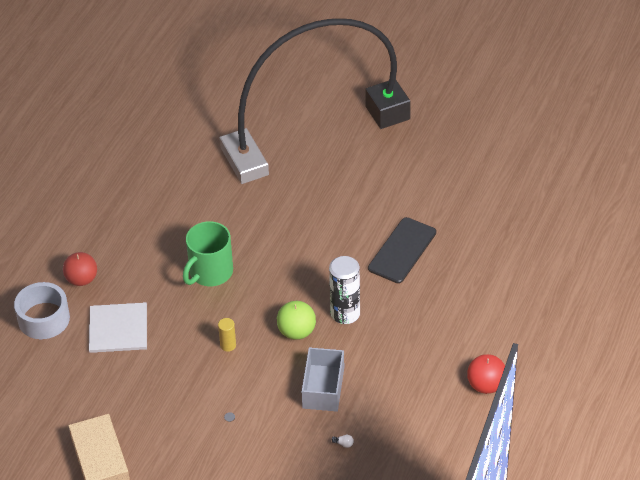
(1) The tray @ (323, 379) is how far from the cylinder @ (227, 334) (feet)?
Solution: 0.6 ft
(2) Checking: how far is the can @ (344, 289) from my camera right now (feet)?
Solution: 11.2 ft
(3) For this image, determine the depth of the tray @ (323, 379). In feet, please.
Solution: 11.2 ft
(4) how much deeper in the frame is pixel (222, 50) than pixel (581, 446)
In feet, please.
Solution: 2.2 ft
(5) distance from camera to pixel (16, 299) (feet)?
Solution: 11.5 ft
